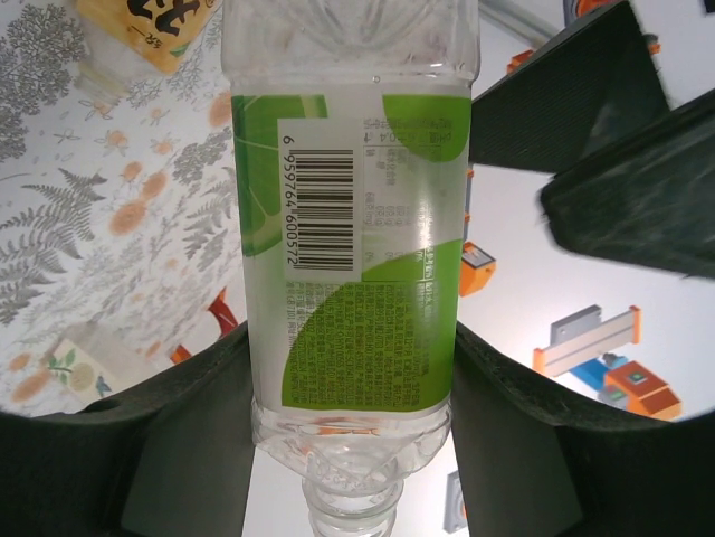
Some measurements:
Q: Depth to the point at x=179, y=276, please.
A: 595 mm
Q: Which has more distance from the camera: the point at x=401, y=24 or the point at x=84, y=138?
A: The point at x=84, y=138
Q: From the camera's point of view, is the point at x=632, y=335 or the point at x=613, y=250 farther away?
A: The point at x=632, y=335
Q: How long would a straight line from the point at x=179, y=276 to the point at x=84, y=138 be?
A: 288 mm
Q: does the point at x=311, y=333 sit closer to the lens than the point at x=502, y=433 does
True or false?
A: False
